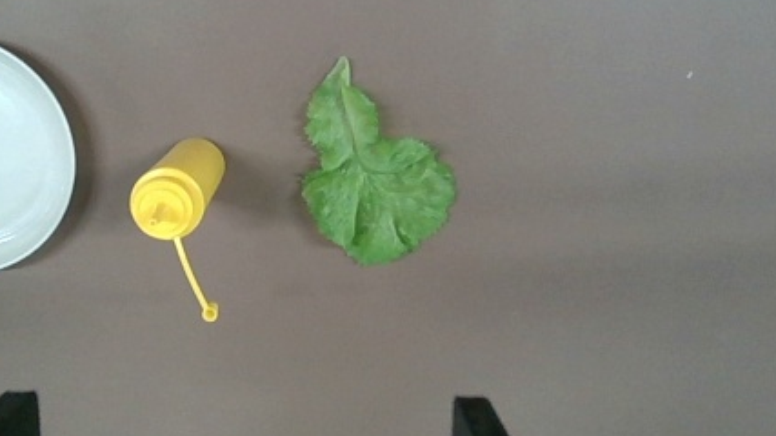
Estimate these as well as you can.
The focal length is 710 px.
Robot, is the green lettuce leaf at [380, 191] under 30 centimetres from your finger tips? no
Give me the in-plane correction for aiming the gripper at the yellow squeeze bottle at [171, 198]. Use cm. Write numbers in words. left by seven centimetres, then up by zero centimetres
Along the gripper's forward direction, how far do the fingertips have left to the yellow squeeze bottle at [171, 198], in cm? Write numbers in words. twenty-eight centimetres
